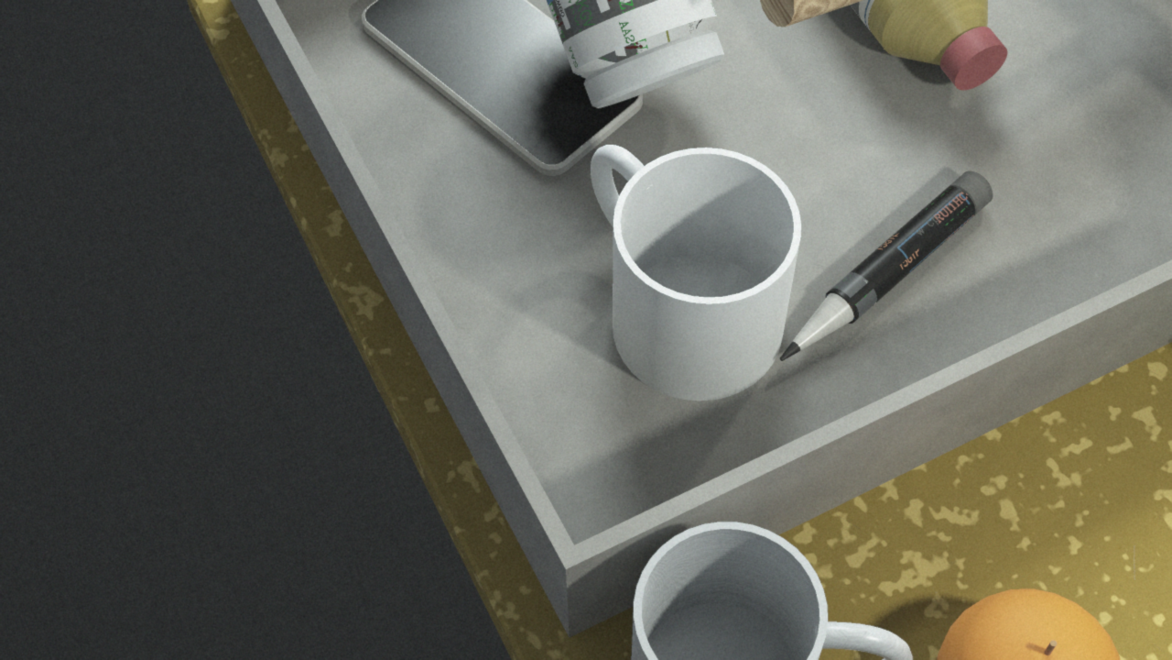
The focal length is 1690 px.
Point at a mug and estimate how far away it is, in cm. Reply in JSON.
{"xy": [698, 251], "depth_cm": 80.1}
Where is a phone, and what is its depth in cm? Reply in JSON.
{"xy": [501, 73], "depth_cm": 85.4}
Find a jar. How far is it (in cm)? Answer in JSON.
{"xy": [635, 43], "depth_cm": 77.8}
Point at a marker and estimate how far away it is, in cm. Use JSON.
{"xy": [895, 258], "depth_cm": 78.4}
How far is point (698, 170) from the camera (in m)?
0.744
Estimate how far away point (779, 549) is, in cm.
65.0
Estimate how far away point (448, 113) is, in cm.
85.2
